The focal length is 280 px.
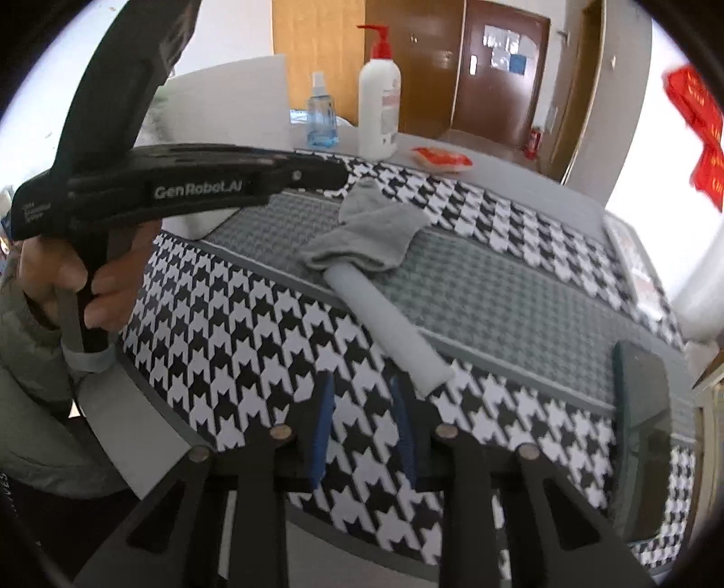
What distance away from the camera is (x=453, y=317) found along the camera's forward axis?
0.18m

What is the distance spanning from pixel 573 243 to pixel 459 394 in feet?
0.81

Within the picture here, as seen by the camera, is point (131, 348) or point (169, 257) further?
point (169, 257)

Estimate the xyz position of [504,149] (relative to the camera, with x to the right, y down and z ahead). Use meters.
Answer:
(1.746, -1.948, 2.666)

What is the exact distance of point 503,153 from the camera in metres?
2.53

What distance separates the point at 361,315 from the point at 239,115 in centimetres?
22.5

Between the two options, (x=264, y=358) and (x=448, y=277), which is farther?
(x=448, y=277)

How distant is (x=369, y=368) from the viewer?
0.16m

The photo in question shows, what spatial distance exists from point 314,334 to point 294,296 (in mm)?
35

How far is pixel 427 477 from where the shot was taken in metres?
0.06

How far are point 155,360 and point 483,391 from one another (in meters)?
0.22

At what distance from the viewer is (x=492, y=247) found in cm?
22.9

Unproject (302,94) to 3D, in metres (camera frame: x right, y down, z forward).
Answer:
(-0.345, -1.221, 1.212)

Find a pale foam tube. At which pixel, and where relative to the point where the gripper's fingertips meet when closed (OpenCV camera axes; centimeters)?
(385,326), offset (1.3, -2.5, 3.7)

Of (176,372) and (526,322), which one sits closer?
(176,372)

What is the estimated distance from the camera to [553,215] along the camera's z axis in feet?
0.92

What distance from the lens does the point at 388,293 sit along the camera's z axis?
0.631 ft

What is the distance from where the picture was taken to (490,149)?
8.423 feet
